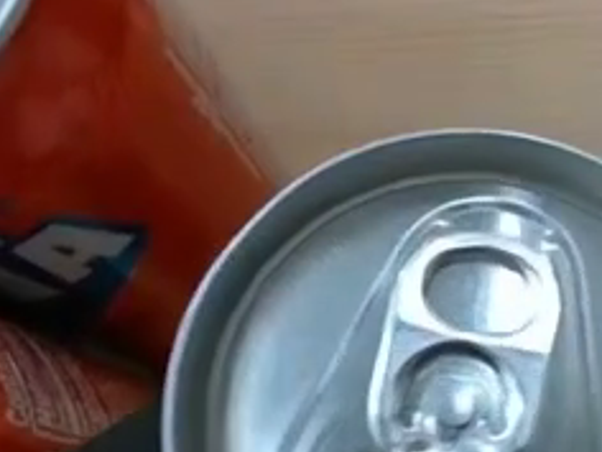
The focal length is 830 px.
The range from the camera to the point at (x=519, y=317) is 3in.
From the lens, the point at (x=184, y=44) is about 6in away.
The segment joining the point at (x=539, y=374) and the point at (x=184, y=44) has a length of 4in.
Checking the point at (x=409, y=420) against the point at (x=575, y=121), the farther from the camera turns out to be the point at (x=575, y=121).
Measured from the camera, the closer of the point at (x=539, y=374) and the point at (x=503, y=19) is the point at (x=539, y=374).
The estimated depth of the point at (x=159, y=149) from the camera is 5in.
In the real scene, the point at (x=409, y=420) and the point at (x=159, y=149) are separated by 3in, point to point.
